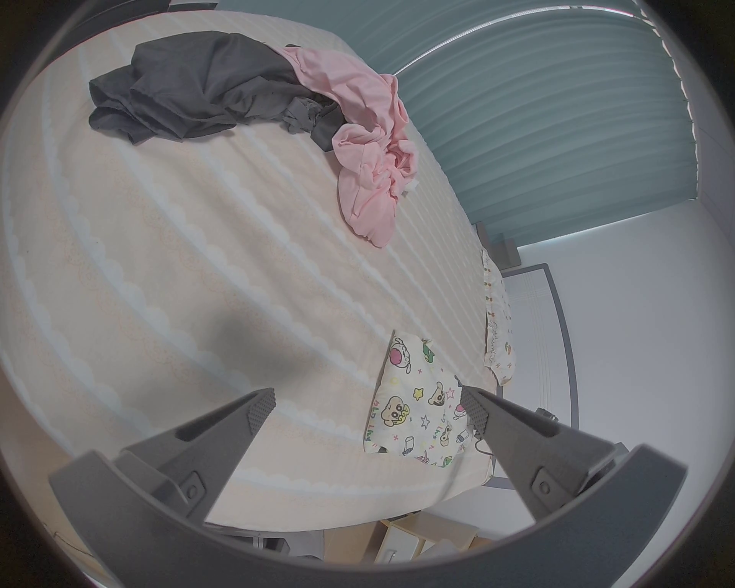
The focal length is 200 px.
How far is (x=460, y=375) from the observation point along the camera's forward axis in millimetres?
530

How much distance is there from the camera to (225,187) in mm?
171

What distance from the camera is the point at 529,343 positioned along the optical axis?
3.249ft

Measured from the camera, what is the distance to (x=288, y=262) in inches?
8.58

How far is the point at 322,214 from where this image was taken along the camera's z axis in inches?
10.67

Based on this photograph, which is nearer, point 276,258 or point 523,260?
point 276,258

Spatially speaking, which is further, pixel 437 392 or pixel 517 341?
pixel 517 341

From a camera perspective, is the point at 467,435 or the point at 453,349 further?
the point at 453,349

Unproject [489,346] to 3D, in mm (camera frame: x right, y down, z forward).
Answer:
(560, 237, 795)

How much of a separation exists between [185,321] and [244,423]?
0.399 ft

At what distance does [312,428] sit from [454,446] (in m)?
0.307

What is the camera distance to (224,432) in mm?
52

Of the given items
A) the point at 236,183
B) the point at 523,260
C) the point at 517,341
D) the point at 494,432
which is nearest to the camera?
the point at 494,432

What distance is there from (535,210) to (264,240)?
1.876 metres

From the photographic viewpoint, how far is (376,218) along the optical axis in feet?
0.933

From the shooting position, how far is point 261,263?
193 mm

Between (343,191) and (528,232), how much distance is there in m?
1.861

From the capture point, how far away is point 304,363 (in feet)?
0.675

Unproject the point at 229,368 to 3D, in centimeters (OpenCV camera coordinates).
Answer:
(-12.1, 6.6, 14.8)

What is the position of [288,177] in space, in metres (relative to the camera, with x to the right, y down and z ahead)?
(-0.107, -0.160, 0.237)

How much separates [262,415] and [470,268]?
3.189ft

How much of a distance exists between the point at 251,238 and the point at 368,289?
181 millimetres

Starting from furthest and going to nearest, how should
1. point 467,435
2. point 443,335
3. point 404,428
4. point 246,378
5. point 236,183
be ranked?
point 443,335 → point 467,435 → point 404,428 → point 236,183 → point 246,378
